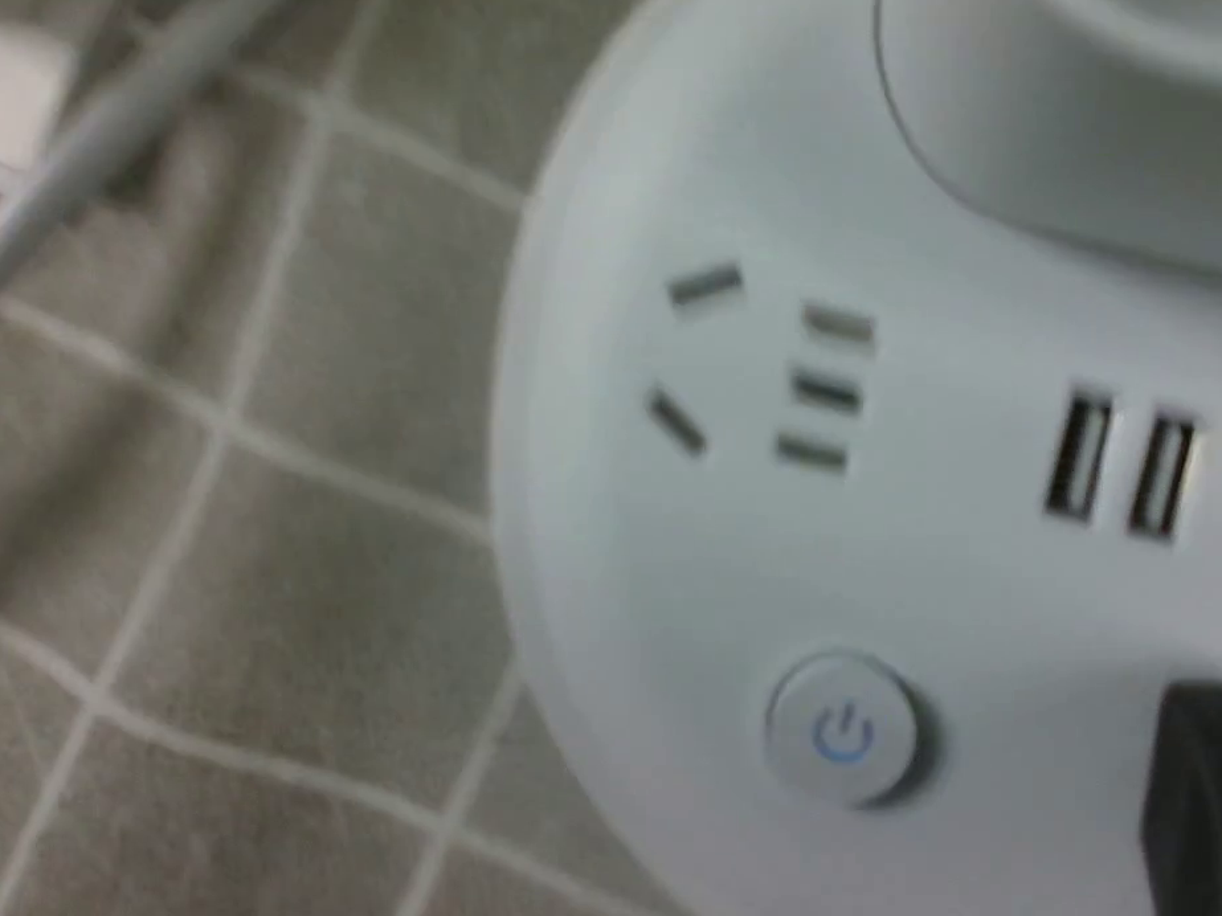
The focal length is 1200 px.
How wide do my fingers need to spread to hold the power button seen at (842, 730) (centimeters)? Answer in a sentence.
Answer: Measured across, the power button seen at (842, 730) comes to 1.6 cm.
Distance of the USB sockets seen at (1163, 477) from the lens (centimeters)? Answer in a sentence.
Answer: The range from the camera to the USB sockets seen at (1163, 477) is 12.7 cm.
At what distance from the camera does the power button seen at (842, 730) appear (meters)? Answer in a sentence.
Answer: The distance from the camera to the power button seen at (842, 730) is 0.127 m.
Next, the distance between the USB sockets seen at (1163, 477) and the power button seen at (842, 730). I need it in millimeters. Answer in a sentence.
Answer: From the USB sockets seen at (1163, 477) to the power button seen at (842, 730) it is 43 mm.
